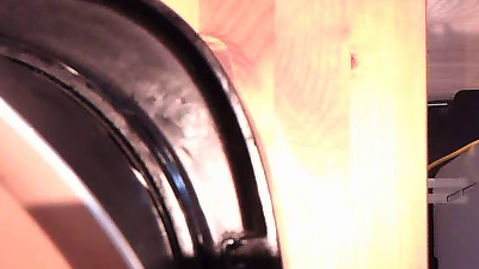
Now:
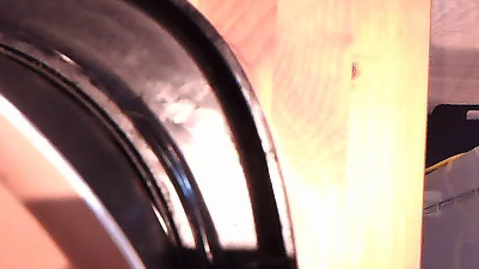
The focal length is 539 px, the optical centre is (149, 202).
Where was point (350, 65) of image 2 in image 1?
[349, 56]
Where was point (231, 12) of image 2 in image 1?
[231, 13]
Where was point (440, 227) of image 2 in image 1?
[467, 213]
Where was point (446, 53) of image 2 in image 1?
[466, 38]
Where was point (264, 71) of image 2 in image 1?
[266, 66]
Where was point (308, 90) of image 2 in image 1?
[309, 82]
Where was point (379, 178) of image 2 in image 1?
[382, 164]
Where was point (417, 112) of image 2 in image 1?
[416, 99]
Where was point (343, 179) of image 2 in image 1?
[347, 167]
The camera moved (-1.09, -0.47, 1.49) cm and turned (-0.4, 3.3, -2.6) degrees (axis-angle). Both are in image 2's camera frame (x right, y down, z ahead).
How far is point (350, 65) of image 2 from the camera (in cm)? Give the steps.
Match in image 1: (349, 56)
Lens distortion: small
Corrected for the turn = (349, 56) rotated by (0.4, -3.3, 2.6) degrees = (321, 63)
Disparity in x = 321 − 350 = -29 px
Pixels from centre = 321 − 149 = 172 px
Depth = (focal length × move right − pixels from centre × move ahead) ÷ disparity = (539 × (-1.09) − 172 × 1.49) ÷ (-29) = (-587.51 − 256.28) ÷ (-29) = -843.79 ÷ (-29) = 29.1 cm
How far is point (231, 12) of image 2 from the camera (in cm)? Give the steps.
Match in image 1: (231, 13)
Lens distortion: small
Corrected for the turn = (231, 13) rotated by (0.4, -3.3, 2.6) degrees = (208, 13)
Disparity in x = 208 − 231 = -23 px
Pixels from centre = 208 − 149 = 59 px
Depth = (focal length × move right − pixels from centre × move ahead) ÷ disparity = (539 × (-1.09) − 59 × 1.49) ÷ (-23) = (-587.51 − 87.91) ÷ (-23) = -675.42 ÷ (-23) = 29.4 cm
